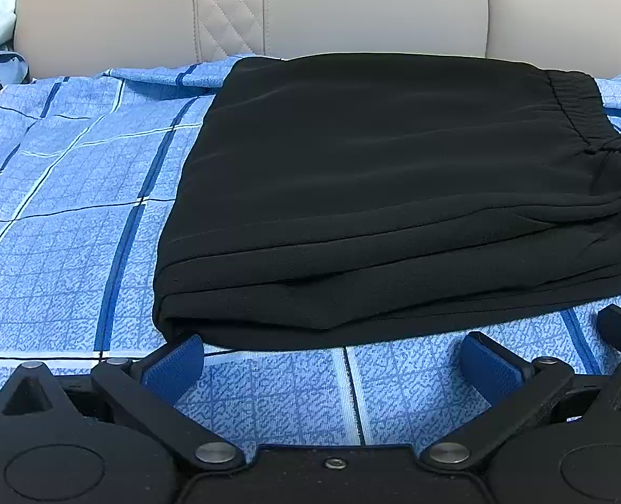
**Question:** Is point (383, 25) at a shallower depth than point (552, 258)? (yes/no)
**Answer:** No.

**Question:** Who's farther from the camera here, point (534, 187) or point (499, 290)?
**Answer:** Point (534, 187).

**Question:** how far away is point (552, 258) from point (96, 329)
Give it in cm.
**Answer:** 20.0 cm.

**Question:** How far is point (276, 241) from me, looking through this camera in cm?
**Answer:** 15.5 cm.

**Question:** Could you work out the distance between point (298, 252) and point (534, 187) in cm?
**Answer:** 12.9 cm.

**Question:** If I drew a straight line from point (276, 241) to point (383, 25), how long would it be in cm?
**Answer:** 37.5 cm.

